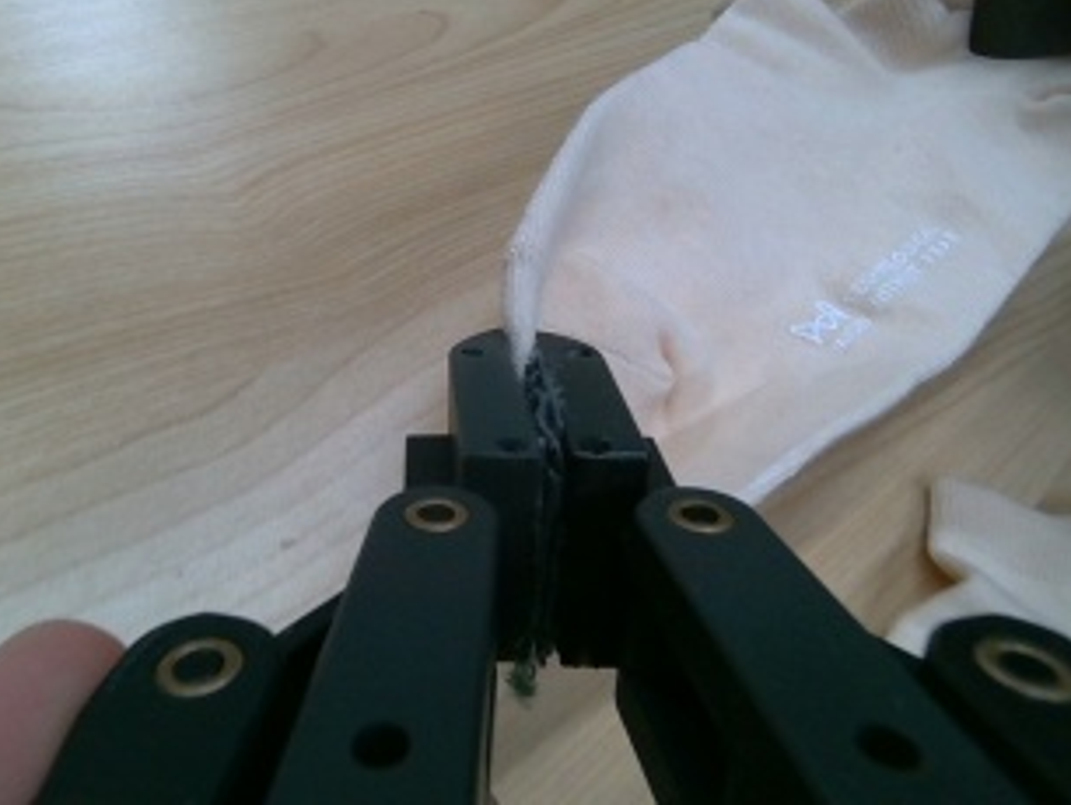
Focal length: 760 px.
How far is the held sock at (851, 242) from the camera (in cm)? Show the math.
Physical size ~ 8.4 cm
Opposite edges: (652, 63), (969, 349)
Size in pixels = sqrt((969 - 652)**2 + (349 - 63)**2) = 427 px
Distance from the camera = focal length * physical size / size in pixels = 760 * 8.4 / 427 = 15.0 cm
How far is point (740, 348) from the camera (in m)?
0.136
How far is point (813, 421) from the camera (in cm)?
12.5
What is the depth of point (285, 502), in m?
0.147
